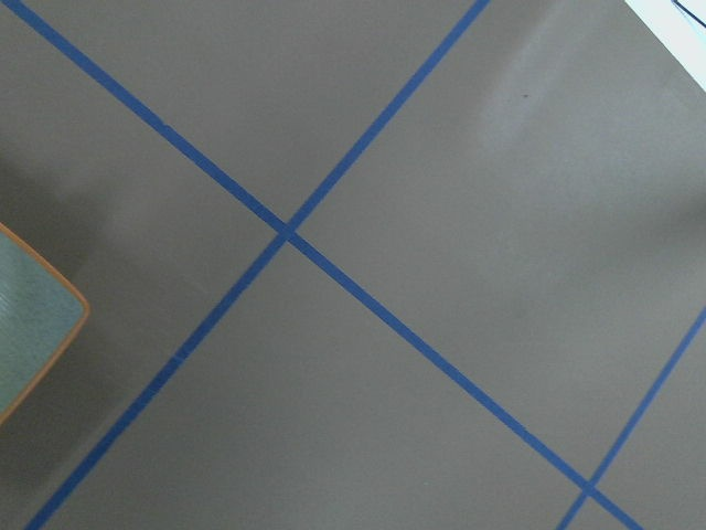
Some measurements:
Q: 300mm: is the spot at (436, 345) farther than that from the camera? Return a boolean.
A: True
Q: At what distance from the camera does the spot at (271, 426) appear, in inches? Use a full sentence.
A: The spot at (271, 426) lies at roughly 17.5in from the camera.
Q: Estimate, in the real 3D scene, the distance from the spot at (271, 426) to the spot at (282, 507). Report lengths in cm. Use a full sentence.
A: The distance separating the spot at (271, 426) and the spot at (282, 507) is roughly 7.2cm.
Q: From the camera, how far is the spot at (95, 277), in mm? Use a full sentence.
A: The estimated depth of the spot at (95, 277) from the camera is 410mm.
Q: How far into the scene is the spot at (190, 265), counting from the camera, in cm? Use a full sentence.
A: The spot at (190, 265) lies at roughly 42.6cm from the camera.
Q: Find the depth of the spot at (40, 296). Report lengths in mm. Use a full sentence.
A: The spot at (40, 296) lies at roughly 349mm from the camera.
